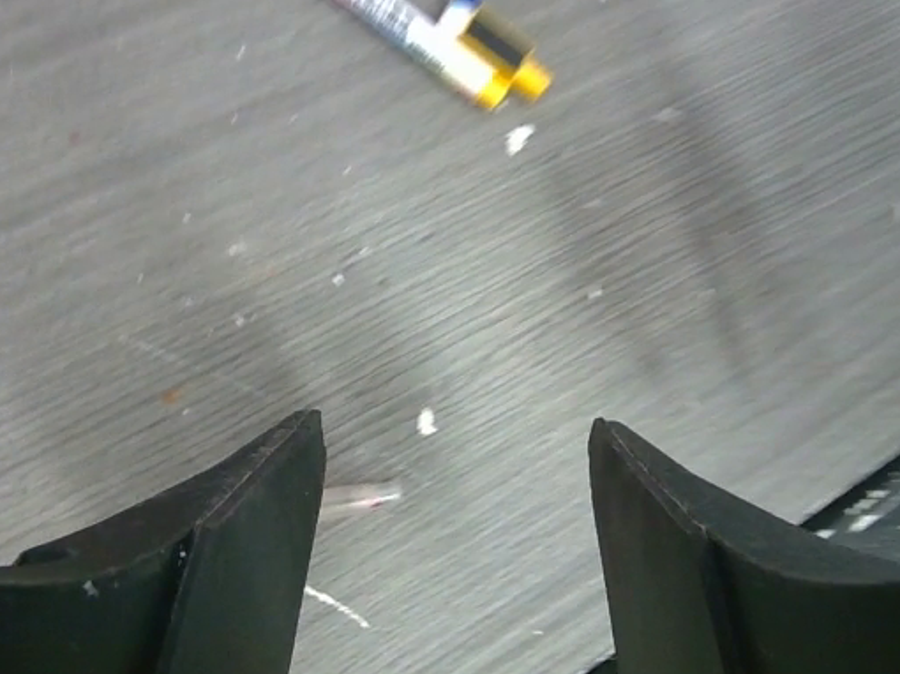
The approach depth from the fingertips to the yellow cap at [532, 78] is about 144mm.
The lateral move that lines the hand up with the yellow cap at [532, 78] is 25mm right.
